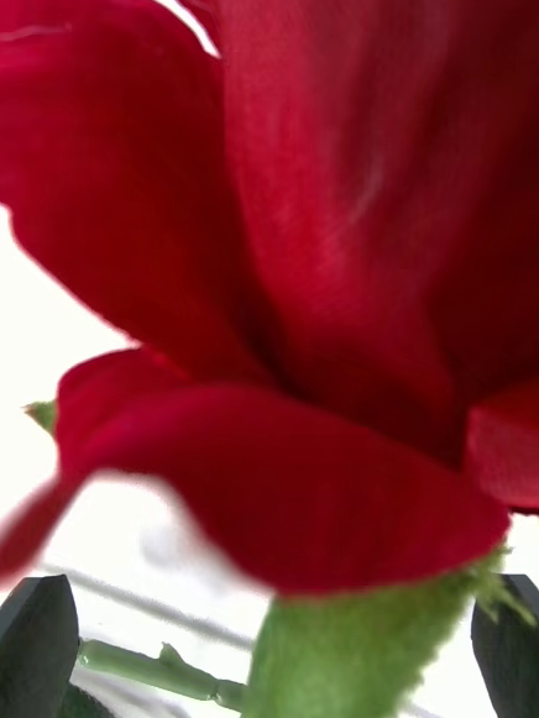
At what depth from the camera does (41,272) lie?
3.53 inches

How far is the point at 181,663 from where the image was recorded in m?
0.13

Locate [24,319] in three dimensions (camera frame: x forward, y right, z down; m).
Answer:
(0.094, -0.048, -0.008)

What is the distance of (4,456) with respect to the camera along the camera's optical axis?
109 millimetres

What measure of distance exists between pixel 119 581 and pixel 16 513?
0.100ft

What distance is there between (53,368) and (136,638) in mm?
80

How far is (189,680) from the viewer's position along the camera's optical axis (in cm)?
13.2

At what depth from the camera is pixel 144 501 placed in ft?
0.36

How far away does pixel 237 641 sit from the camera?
12.7 cm

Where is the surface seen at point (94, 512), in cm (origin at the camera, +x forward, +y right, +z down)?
(11.3, -4.1, 3.6)

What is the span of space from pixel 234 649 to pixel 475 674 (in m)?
0.06

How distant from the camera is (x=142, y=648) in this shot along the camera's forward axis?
0.13m

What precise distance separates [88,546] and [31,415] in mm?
37

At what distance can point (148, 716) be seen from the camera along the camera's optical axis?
0.14 metres

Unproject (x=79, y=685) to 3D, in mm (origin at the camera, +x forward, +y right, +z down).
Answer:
(144, -56, 97)

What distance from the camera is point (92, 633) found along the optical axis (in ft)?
0.44
